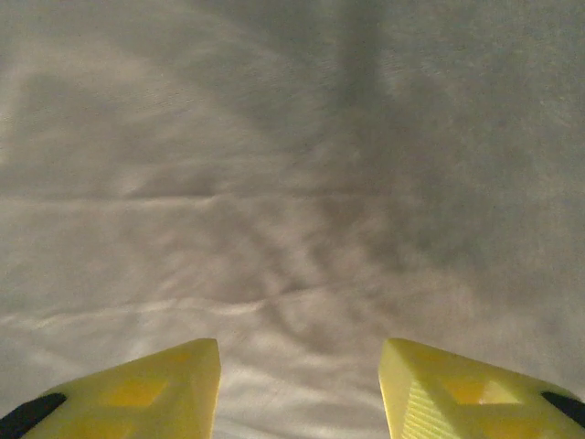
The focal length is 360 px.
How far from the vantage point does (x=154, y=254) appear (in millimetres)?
128

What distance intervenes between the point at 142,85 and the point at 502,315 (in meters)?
0.125

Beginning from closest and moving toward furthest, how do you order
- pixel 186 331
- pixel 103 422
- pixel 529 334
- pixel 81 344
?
pixel 103 422 < pixel 529 334 < pixel 186 331 < pixel 81 344

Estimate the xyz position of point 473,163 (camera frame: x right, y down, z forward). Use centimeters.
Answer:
(4.5, -1.5, 9.0)

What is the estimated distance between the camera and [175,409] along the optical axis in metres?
0.063

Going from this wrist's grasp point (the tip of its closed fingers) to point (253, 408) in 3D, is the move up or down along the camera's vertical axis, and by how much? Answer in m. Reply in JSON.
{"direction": "down", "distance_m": 0.046}

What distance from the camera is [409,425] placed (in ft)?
0.233

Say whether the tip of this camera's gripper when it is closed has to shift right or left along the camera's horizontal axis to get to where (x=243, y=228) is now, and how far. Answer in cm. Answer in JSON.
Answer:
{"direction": "left", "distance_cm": 1.7}

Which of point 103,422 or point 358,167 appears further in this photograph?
point 358,167

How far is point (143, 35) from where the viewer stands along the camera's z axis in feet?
0.308

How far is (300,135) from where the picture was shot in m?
0.097

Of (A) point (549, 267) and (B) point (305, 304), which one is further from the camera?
(B) point (305, 304)

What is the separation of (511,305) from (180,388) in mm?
94

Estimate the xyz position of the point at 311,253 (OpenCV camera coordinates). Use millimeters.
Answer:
(5, 10, 113)

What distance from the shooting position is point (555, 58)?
7.6cm

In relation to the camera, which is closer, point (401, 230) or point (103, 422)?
point (103, 422)

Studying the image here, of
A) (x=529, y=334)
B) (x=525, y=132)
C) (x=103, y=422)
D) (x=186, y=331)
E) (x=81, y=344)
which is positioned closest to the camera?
(x=103, y=422)

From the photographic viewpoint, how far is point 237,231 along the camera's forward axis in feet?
0.379

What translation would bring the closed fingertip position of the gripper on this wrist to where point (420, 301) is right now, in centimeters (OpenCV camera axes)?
(3.8, -1.0, 1.8)

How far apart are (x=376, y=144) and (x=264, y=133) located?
3.0 centimetres

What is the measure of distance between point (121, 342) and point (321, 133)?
0.420 feet

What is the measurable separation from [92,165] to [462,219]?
115 mm

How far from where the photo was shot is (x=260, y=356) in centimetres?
13.9

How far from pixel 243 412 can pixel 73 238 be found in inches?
4.02

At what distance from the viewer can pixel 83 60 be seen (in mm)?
101

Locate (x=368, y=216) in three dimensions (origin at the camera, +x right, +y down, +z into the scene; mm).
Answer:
(21, -2, 103)

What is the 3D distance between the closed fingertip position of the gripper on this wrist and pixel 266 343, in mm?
45
